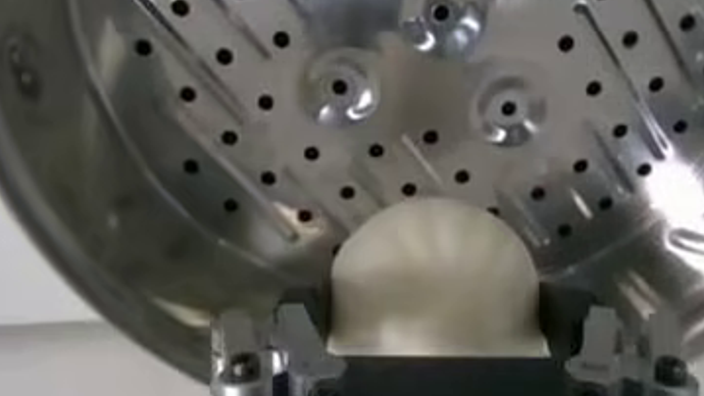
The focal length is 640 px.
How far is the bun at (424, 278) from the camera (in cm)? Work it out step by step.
Actual size ≈ 7.3 cm
Opposite edges: (332, 278), (538, 278)
Apparent size = 538 − 332 = 206 px
Depth = focal length × actual size ÷ apparent size = 640 × 7.3 ÷ 206 = 22.7 cm
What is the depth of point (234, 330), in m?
0.165
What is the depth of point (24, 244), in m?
0.459
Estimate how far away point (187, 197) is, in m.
0.286
